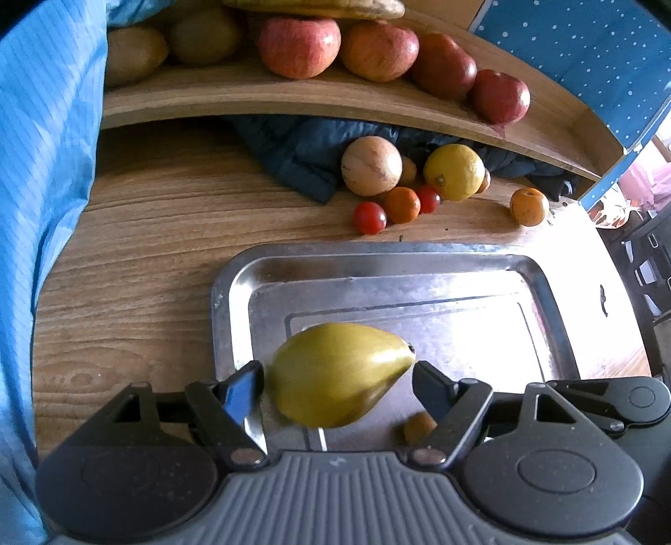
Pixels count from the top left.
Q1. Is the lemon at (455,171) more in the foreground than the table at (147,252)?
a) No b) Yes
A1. a

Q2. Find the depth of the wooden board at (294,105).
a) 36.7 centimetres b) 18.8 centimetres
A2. b

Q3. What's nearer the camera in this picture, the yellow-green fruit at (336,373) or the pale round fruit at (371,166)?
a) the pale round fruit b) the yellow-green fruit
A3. b

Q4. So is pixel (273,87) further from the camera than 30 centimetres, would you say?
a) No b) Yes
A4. a

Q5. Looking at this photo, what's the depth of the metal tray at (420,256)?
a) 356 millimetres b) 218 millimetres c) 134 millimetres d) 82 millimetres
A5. b

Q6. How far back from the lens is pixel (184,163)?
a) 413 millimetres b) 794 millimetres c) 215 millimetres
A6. c

